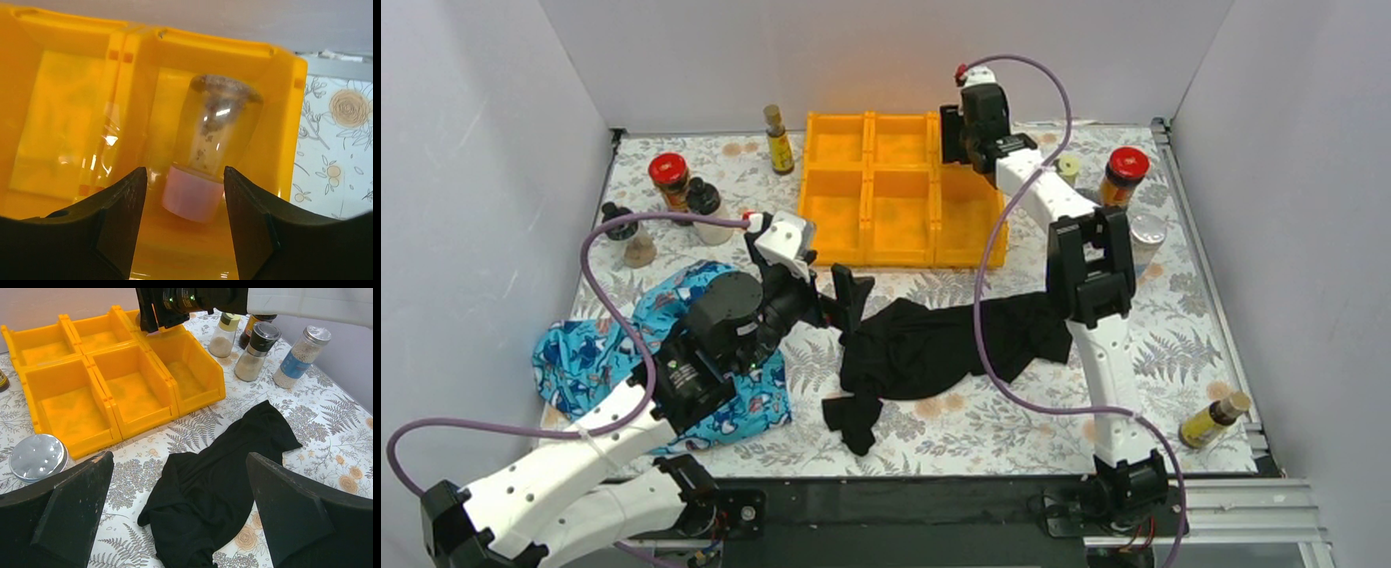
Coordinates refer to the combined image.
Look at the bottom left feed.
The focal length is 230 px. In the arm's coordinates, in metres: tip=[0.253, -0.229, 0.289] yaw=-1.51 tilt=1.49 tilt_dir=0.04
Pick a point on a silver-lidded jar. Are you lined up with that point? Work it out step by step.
Silver-lidded jar: at (38, 457)
Where the gripper would land if it went straight down: (154, 530)
Gap right in the picture ≈ -0.141 m
Gap up in the picture ≈ 0.049 m
Picture right, in the arm's axes = (cos(yaw), sin(yaw)) = (cos(-1.51), sin(-1.51)) = (0.061, -0.998)
Picture up, in the arm's axes = (-sin(yaw), cos(yaw)) = (0.998, 0.061)
Move = gap right × picture right + gap up × picture up = -0.141 × (0.061, -0.998) + 0.049 × (0.998, 0.061) = (0.040, 0.144) m
Target = tip + move = (0.253, -0.229) + (0.040, 0.144) = (0.293, -0.085) m
Distance to move = √(0.040² + 0.144²) = 0.149 m
Lined up (within 0.02 m)? 0.149 ≥ 0.02, so no
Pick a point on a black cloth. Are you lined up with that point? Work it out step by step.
Black cloth: at (227, 480)
Where the gripper would land if it went straight down: (154, 530)
Gap right in the picture ≈ 0.126 m
Gap up in the picture ≈ 0.095 m
Picture right, in the arm's axes = (cos(yaw), sin(yaw)) = (cos(-1.51), sin(-1.51)) = (0.061, -0.998)
Picture up, in the arm's axes = (-sin(yaw), cos(yaw)) = (0.998, 0.061)
Move = gap right × picture right + gap up × picture up = 0.126 × (0.061, -0.998) + 0.095 × (0.998, 0.061) = (0.102, -0.120) m
Target = tip + move = (0.253, -0.229) + (0.102, -0.120) = (0.355, -0.349) m
Distance to move = √(0.102² + (-0.120)²) = 0.157 m
Lined up (within 0.02 m)? 0.157 ≥ 0.02, so no
